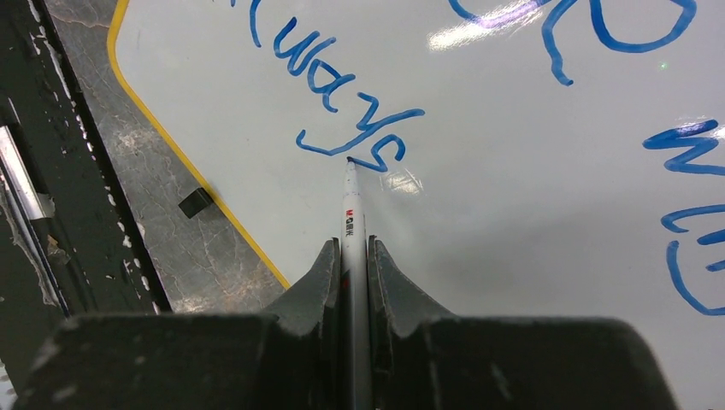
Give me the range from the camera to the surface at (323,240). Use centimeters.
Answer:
22.4
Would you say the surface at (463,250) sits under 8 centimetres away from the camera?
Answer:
no
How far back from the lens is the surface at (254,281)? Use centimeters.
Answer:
28.3
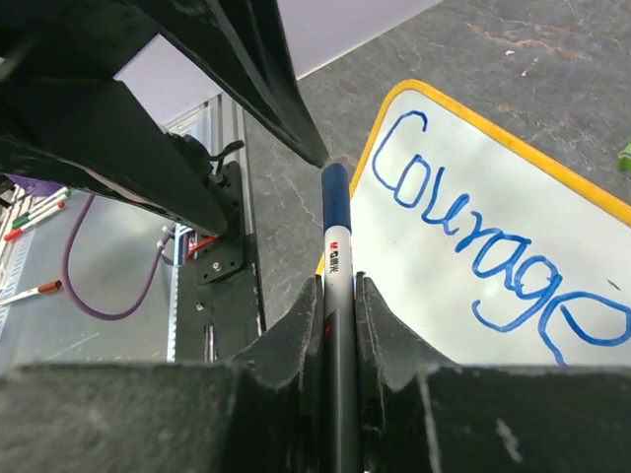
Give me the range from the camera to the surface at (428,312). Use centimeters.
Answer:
24.4
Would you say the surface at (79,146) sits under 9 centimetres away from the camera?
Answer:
no
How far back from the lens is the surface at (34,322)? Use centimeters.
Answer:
67.7
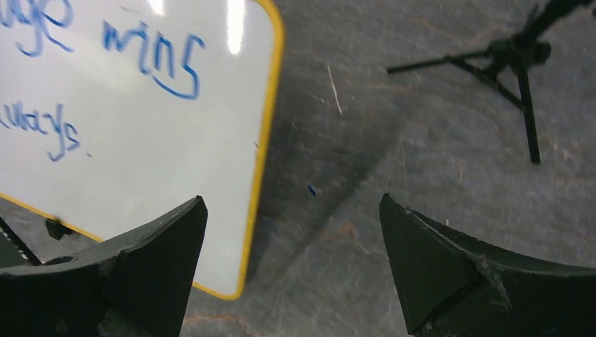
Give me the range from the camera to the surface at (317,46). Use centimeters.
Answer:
37.8
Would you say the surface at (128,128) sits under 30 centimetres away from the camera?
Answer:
yes
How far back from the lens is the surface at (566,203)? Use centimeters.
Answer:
31.3
